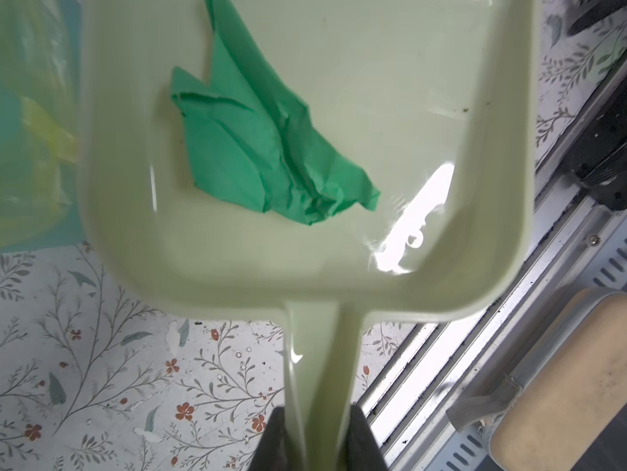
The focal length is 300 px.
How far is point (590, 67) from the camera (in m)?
0.276
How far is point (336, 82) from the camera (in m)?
0.100
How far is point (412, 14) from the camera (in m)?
0.098
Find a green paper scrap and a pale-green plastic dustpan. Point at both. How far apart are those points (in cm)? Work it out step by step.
Green paper scrap: pixel (263, 162), depth: about 9.9 cm
Pale-green plastic dustpan: pixel (410, 69), depth: about 10.1 cm
Offset in the image plane: about 5.8 cm
Depth offset = 10.1 - 9.9 = 0.2 cm
Total distance = sqrt(offset in the image plane^2 + depth offset^2) = sqrt(5.8^2 + 0.2^2) = 5.8 cm
